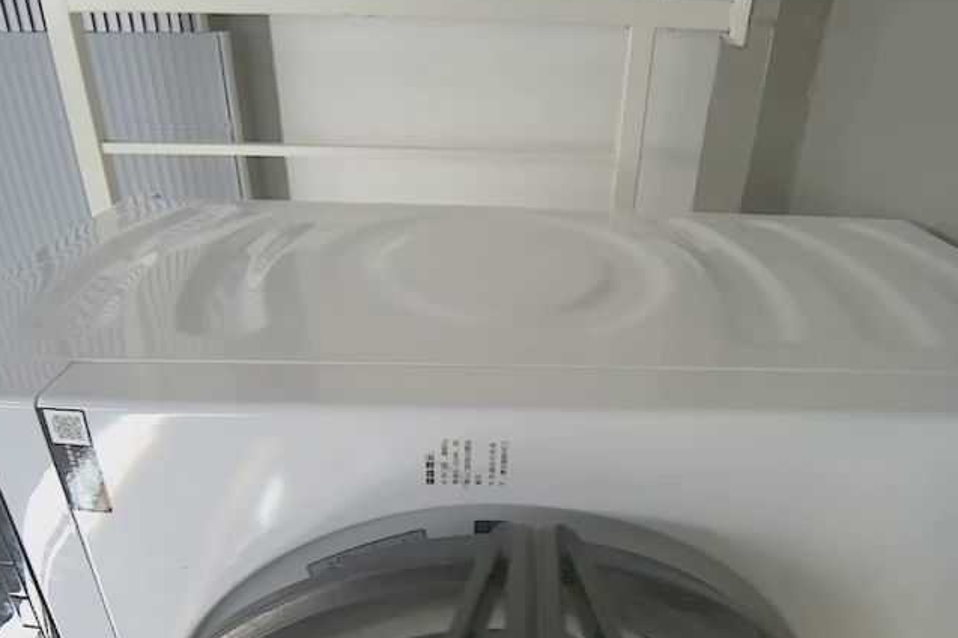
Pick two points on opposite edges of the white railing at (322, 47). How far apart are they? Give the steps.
Physical size ~ 79.0 cm
Edges: (51, 47), (653, 47)
Size in pixels = 653 - 51 = 602 px
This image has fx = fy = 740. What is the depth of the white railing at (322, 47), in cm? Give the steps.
Depth = focal length * physical size / size in pixels = 740 * 79.0 / 602 = 97.1 cm
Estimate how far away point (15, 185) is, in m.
1.09
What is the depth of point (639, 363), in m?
0.42
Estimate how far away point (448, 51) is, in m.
1.04
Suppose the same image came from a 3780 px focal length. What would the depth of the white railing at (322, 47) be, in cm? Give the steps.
Depth = focal length * physical size / size in pixels = 3780 * 79.0 / 602 = 496.0 cm
